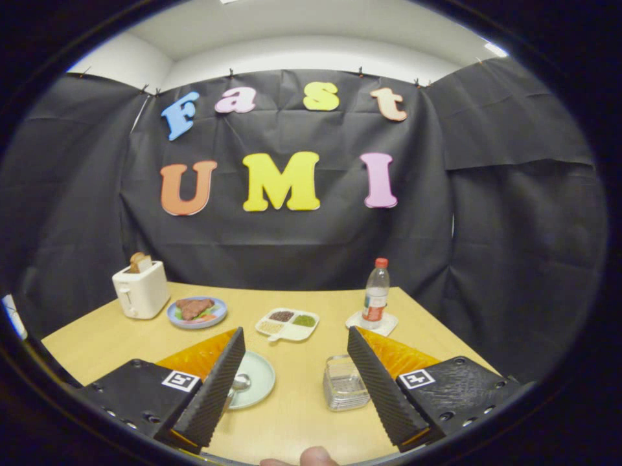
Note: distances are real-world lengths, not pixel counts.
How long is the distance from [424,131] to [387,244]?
0.78 metres

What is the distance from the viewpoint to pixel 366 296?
1.686ft

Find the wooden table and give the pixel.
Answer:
(295, 427)

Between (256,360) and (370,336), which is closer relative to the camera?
(370,336)

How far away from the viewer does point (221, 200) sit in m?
0.92

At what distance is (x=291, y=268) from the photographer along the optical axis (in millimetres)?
964

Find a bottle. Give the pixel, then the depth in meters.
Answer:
(376, 291), 0.489 meters

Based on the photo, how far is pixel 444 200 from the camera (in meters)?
0.90

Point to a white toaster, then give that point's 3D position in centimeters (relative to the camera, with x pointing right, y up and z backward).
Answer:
(141, 288), at (-48.2, -18.2, -42.6)

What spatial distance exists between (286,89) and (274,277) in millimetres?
1182

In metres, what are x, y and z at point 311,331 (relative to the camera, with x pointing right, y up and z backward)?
(0.003, -0.290, -0.481)

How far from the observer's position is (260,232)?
3.108ft

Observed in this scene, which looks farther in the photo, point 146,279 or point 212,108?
point 212,108

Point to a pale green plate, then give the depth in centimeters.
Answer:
(258, 380), 28.6 centimeters

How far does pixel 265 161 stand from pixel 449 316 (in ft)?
4.25

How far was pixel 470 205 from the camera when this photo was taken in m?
0.78

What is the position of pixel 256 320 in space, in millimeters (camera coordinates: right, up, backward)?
(-160, -299, -560)

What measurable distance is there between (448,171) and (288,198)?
2.855 feet

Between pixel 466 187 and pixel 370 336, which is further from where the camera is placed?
pixel 466 187

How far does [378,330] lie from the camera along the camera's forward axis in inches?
18.70

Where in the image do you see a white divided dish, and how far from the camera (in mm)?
(287, 323), 519 mm

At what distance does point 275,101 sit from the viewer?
0.91m

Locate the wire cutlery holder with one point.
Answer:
(344, 383)
